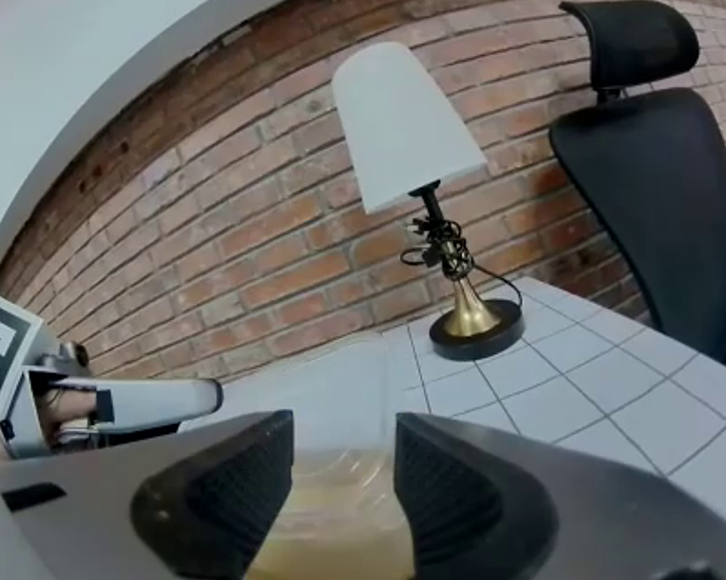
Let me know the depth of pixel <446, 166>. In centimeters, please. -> around 25.4 cm
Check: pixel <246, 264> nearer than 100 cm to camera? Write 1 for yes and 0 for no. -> 1
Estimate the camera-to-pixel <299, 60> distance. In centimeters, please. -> around 43.3 cm
